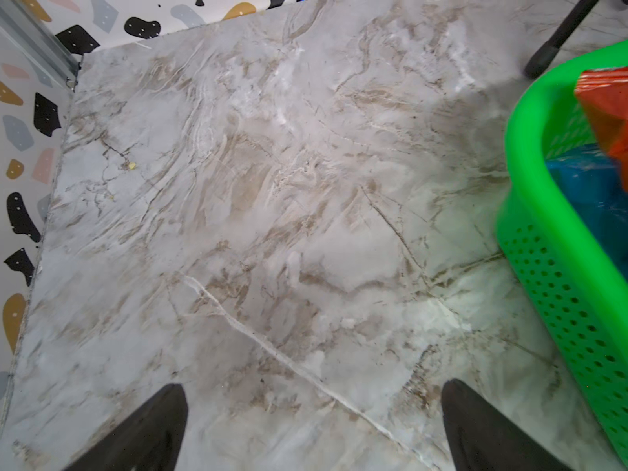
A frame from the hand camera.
How far left or right of the fingertips is the green basket near column 612, row 324?
[A] 4.9 inches to the left
[B] 4.9 inches to the right
[B] 4.9 inches to the right
How far is it, along the gripper's heading, from the fingertips to the green basket near column 612, row 324?
[A] 0.8 inches
[B] 4.6 inches
[C] 2.6 inches
[D] 1.5 inches
[A] 0.8 inches
vertical distance from gripper axis to the green basket near column 612, row 324 (gripper frame)?
0.4 inches up
